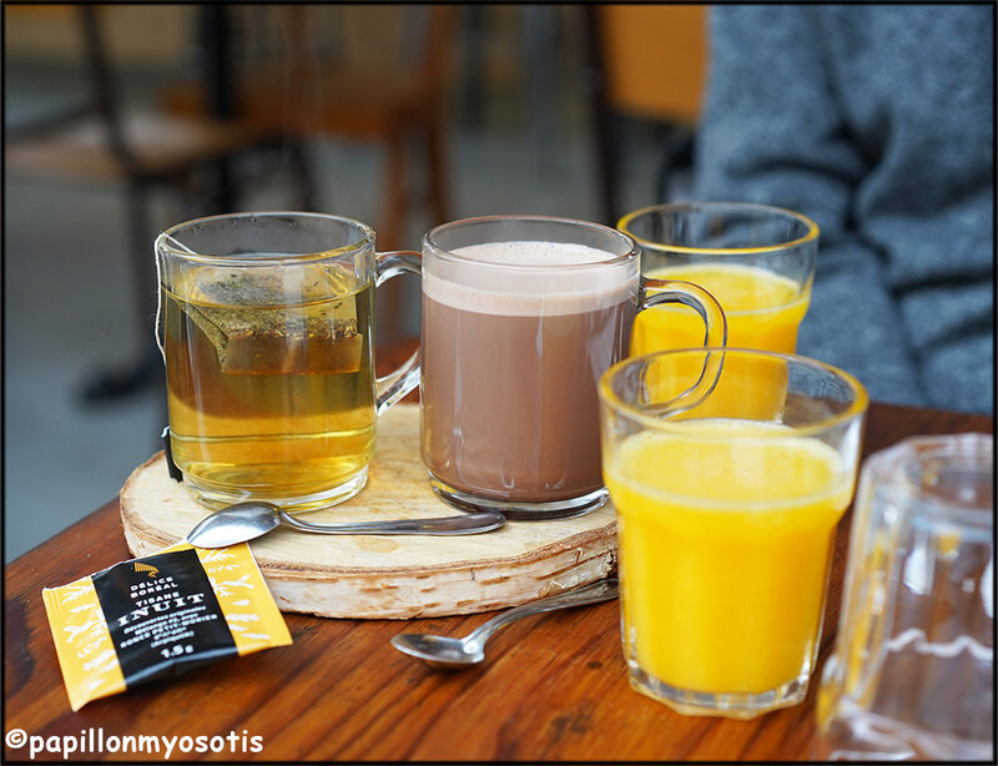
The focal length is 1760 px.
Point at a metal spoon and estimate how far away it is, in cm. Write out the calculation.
Position in the image: (272, 518)
Edge pixels: (187, 535), (504, 523)
Apparent size = √((504 − 187)² + (535 − 523)²) = 317 px
True size ≈ 10.7 cm
Depth = focal length × true size ÷ apparent size = 1760 × 10.7 ÷ 317 = 59.4 cm
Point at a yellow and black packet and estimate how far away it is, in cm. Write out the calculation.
Position in the image: (161, 618)
Edge pixels: (56, 645), (268, 590)
Apparent size = √((268 − 56)² + (645 − 590)²) = 219 px
True size ≈ 6.9 cm
Depth = focal length × true size ÷ apparent size = 1760 × 6.9 ÷ 219 = 55.5 cm
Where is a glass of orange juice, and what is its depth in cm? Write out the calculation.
Position in the image: (725, 520)
Edge pixels: (717, 712), (735, 351)
Apparent size = √((735 − 717)² + (712 − 351)²) = 361 px
True size ≈ 10.7 cm
Depth = focal length × true size ÷ apparent size = 1760 × 10.7 ÷ 361 = 52.2 cm
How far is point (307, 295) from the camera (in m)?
0.593
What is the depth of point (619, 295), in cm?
59.5
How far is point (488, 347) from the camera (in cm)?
58.8
